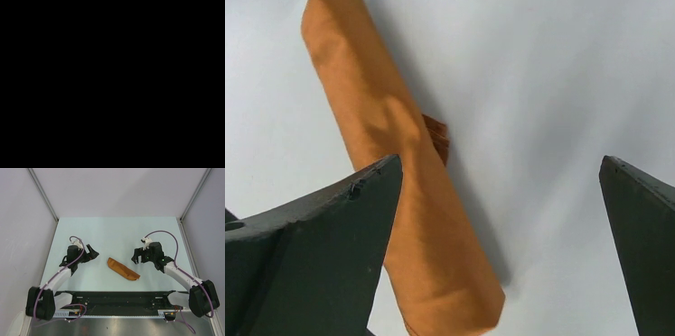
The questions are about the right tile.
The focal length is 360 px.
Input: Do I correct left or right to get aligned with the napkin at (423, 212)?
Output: left
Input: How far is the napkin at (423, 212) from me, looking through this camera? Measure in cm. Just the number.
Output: 22.5
